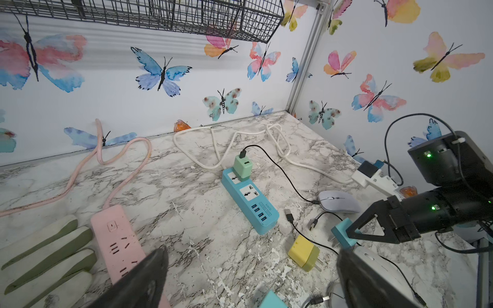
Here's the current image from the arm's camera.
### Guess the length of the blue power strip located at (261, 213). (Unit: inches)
Approximately 6.2in.

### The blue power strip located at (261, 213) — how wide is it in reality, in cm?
Approximately 5.7cm.

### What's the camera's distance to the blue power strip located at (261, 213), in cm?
The camera is 35.2cm from the blue power strip located at (261, 213).

